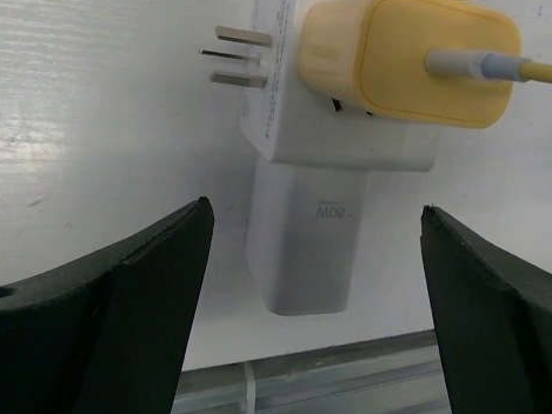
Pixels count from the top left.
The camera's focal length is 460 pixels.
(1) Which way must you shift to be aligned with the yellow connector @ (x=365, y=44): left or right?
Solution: Right
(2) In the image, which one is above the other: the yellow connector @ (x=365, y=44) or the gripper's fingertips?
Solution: The yellow connector @ (x=365, y=44)
